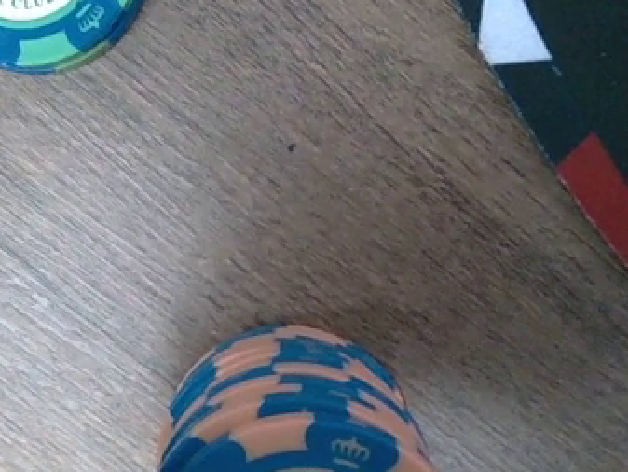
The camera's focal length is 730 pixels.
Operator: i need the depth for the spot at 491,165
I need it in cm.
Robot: 12.4
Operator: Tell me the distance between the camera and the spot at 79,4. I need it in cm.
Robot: 11.5
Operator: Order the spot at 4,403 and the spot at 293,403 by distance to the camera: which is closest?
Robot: spot at 293,403
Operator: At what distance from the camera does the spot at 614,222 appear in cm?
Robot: 12.2
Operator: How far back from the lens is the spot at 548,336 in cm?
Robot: 12.8
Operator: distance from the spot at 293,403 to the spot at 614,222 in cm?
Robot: 6.5
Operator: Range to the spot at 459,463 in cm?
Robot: 13.1
